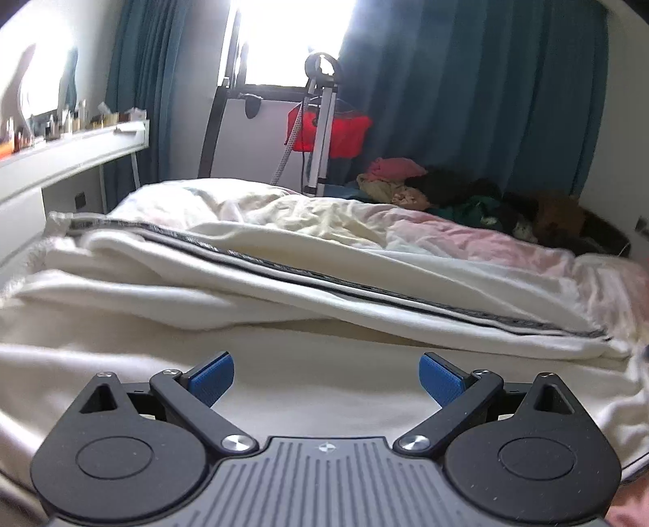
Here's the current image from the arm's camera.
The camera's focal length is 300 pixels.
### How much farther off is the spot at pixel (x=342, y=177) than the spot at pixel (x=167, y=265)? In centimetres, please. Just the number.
126.4

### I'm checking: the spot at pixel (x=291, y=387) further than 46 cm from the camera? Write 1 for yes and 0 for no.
0

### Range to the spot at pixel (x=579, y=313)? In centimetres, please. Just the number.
45.4

